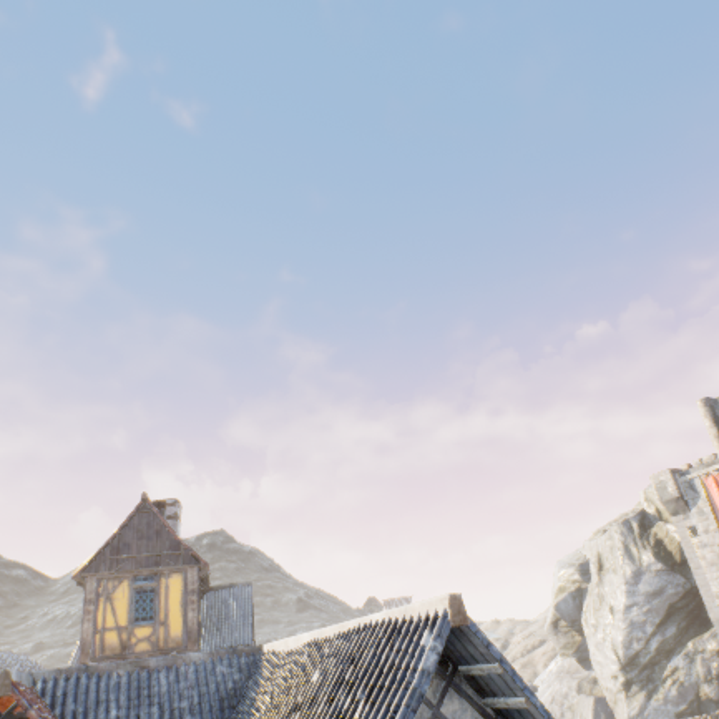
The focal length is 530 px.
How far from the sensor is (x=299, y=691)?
741cm

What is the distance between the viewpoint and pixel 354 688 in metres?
5.86

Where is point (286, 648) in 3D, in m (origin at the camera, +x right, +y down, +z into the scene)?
(-1.44, 5.66, 9.79)

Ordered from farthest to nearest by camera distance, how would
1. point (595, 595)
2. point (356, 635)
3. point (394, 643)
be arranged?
1. point (595, 595)
2. point (356, 635)
3. point (394, 643)

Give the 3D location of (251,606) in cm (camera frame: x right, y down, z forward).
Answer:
(-531, 1217, 2466)

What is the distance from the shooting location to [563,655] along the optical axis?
4752 cm

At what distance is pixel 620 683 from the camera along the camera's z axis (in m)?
35.8

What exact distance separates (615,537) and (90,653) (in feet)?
122

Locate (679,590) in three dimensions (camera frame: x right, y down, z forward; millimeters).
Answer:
(21549, 15843, 35566)

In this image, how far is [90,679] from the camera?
9.68 meters

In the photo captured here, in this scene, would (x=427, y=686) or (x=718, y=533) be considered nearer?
(x=427, y=686)

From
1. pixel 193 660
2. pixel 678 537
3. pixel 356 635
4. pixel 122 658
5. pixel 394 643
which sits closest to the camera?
pixel 394 643

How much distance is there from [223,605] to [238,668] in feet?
51.1

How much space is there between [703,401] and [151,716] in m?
42.2

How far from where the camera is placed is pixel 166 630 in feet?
62.0

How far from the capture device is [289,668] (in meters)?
8.65

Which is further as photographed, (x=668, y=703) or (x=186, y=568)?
(x=668, y=703)

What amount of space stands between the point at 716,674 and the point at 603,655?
768 centimetres

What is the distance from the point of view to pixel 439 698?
5689 millimetres

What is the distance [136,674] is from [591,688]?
4405cm

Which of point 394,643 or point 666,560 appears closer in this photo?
point 394,643

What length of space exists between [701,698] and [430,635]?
39.6 metres

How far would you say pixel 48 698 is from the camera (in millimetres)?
9093
